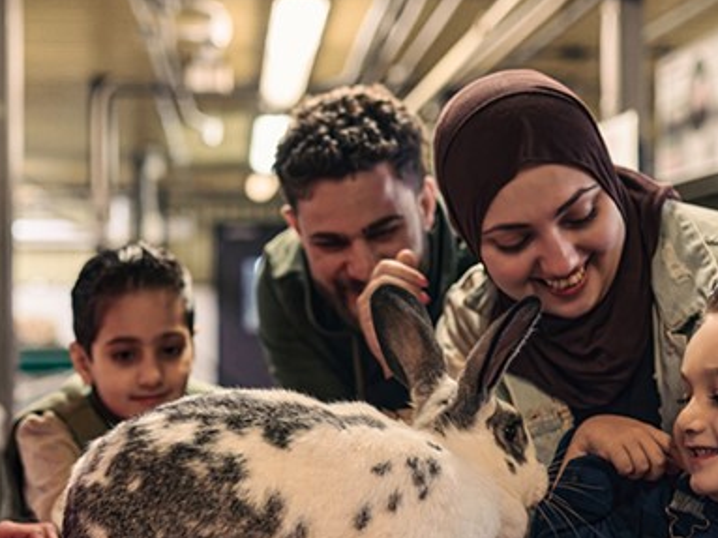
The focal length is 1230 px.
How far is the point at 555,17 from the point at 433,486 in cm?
632

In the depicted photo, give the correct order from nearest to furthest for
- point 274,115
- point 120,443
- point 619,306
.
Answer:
point 120,443
point 619,306
point 274,115

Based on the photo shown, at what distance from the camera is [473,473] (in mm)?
1367

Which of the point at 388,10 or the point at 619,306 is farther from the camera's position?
the point at 388,10

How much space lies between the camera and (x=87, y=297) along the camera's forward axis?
2161 mm

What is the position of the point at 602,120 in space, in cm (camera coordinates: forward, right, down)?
(531, 103, -63)

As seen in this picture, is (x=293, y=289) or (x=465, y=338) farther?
(x=293, y=289)

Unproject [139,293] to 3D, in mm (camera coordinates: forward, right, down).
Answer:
(2142, -385, 43)

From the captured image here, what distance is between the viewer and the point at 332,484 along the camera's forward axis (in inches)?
49.1

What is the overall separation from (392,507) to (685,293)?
618 mm

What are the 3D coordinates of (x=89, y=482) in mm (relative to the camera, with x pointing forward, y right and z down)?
(1304, -289, 229)

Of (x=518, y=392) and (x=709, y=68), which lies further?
(x=709, y=68)

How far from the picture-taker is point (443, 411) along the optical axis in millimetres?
1462

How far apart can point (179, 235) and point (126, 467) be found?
17.7m

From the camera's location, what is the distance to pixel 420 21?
25.9 feet

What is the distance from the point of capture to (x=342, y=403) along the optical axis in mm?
1436

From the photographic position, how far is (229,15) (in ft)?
25.6

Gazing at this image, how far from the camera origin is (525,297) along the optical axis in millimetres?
1623

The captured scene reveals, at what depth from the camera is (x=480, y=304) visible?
74.0 inches

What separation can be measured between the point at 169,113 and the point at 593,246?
1012 centimetres

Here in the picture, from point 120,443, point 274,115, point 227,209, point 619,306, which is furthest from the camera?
point 227,209

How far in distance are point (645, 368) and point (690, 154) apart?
3.44m

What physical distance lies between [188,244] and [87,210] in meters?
3.00
